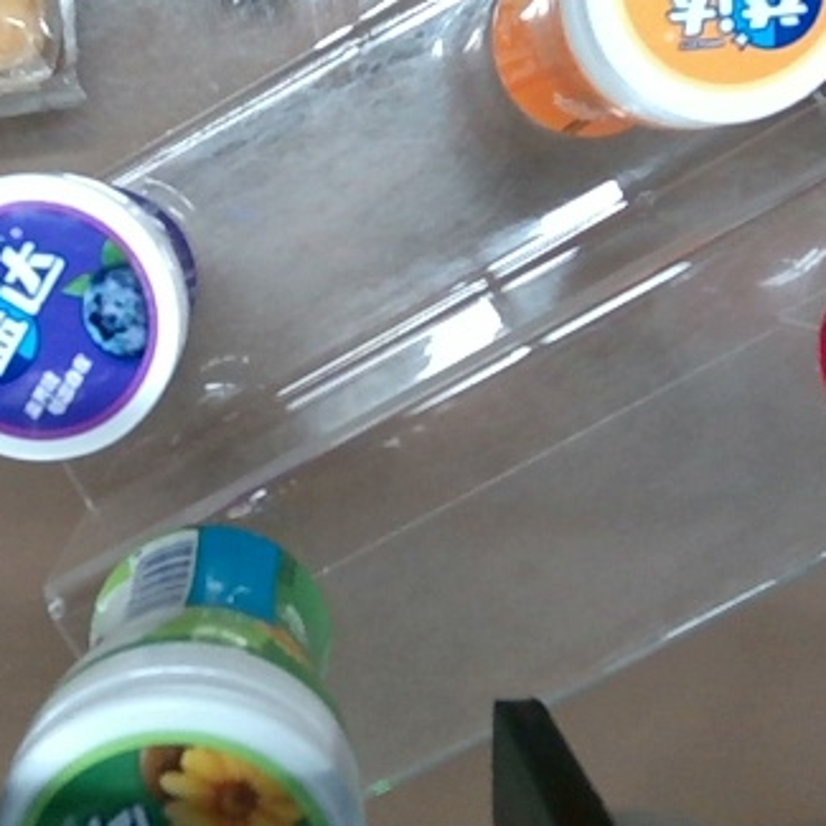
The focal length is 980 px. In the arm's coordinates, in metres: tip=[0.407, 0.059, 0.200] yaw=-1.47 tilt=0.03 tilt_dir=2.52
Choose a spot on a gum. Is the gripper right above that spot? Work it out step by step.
Gum: pixel (186, 817)
Spot straight below the gripper: (216, 711)
Gap right in the picture ~ -0.001 m
Gap up in the picture ~ -0.004 m
Picture right, in the arm's axes = (cos(yaw), sin(yaw)) = (cos(-1.47), sin(-1.47)) = (0.101, -0.995)
Picture up, in the arm's axes = (-sin(yaw), cos(yaw)) = (0.995, 0.101)
Move = gap right * picture right + gap up * picture up = -0.001 * (0.101, -0.995) + (-0.004) * (0.995, 0.101) = (-0.004, 0.001) m
New position = tip + move = (0.407, 0.059) + (-0.004, 0.001) = (0.403, 0.060) m
Length of the move = sqrt((-0.004)**2 + 0.001**2) = 0.004 m
Lined up (within 0.02 m)? 0.004 < 0.02, so yes
